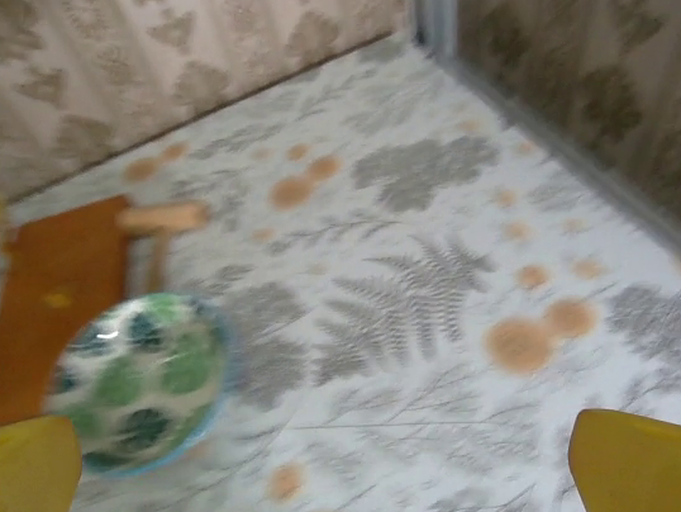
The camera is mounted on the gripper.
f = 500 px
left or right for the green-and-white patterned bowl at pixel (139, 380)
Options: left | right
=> left
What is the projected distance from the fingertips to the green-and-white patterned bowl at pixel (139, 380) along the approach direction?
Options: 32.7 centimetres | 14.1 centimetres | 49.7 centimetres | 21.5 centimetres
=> 21.5 centimetres
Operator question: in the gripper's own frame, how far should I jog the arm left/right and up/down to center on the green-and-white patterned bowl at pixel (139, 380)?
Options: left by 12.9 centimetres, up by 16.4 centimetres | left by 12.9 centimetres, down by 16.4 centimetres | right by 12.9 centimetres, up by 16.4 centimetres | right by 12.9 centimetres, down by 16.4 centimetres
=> left by 12.9 centimetres, down by 16.4 centimetres
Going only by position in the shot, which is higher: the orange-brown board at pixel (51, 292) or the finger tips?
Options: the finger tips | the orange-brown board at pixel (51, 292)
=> the orange-brown board at pixel (51, 292)
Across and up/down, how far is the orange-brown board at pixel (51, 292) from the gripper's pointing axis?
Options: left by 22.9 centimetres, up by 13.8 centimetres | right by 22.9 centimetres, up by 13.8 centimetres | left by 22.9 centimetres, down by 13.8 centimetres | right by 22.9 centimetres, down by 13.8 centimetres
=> left by 22.9 centimetres, down by 13.8 centimetres
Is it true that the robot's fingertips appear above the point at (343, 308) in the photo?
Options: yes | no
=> no
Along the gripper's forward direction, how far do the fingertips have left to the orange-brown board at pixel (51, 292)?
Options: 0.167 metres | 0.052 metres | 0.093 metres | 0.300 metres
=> 0.300 metres
